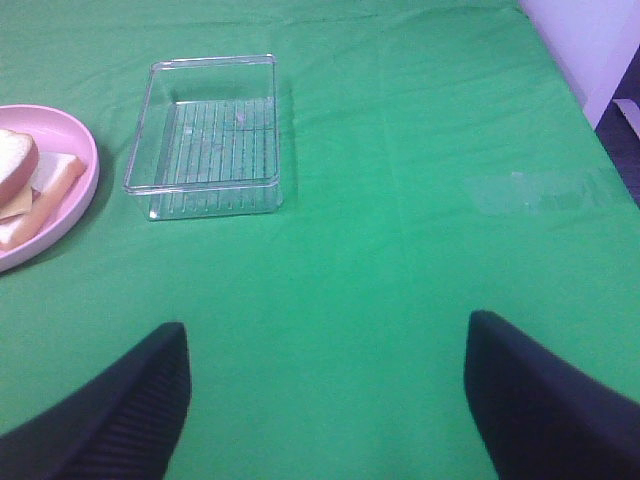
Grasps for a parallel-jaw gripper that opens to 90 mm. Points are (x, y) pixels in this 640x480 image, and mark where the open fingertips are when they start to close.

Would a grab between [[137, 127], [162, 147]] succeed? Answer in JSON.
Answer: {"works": false, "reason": "slips"}

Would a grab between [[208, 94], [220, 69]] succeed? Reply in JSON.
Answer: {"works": true}

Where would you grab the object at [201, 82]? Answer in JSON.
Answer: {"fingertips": [[128, 136], [171, 137]]}

